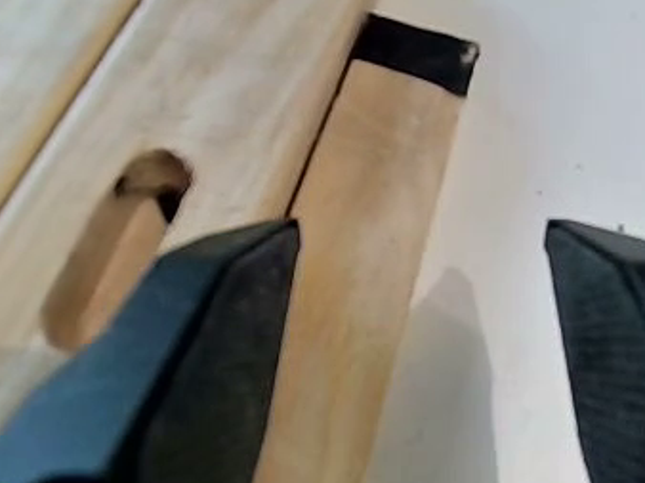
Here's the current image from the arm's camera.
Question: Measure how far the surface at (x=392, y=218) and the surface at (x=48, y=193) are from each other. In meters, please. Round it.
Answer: The distance is about 0.06 m.

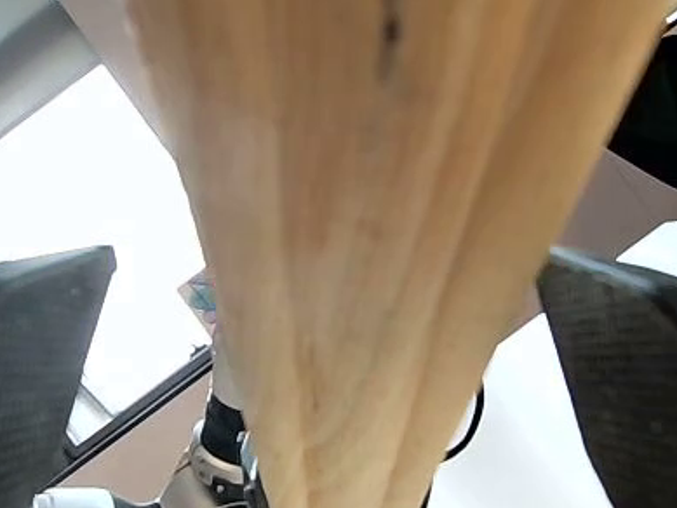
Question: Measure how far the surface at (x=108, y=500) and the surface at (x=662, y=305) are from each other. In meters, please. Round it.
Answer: The distance is about 0.41 m.

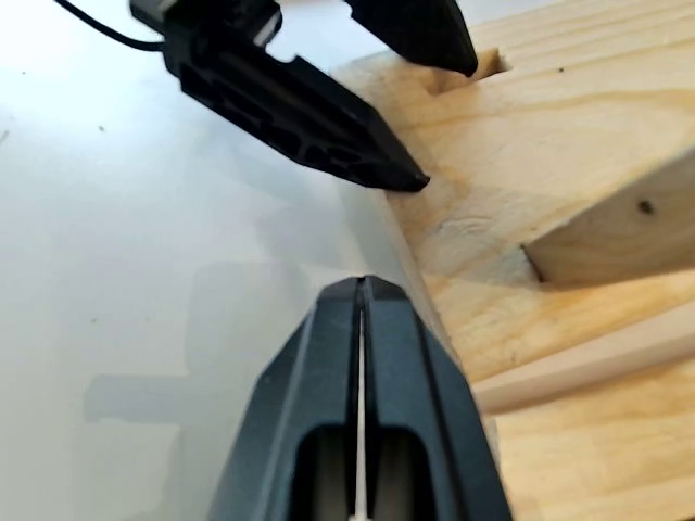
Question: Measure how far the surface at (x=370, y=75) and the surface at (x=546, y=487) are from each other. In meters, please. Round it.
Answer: The distance is about 0.16 m.

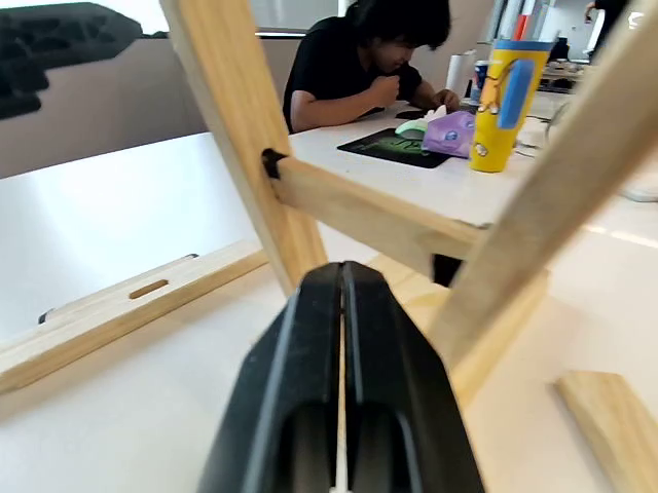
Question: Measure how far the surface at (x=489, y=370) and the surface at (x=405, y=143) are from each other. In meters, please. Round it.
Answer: The distance is about 0.67 m.

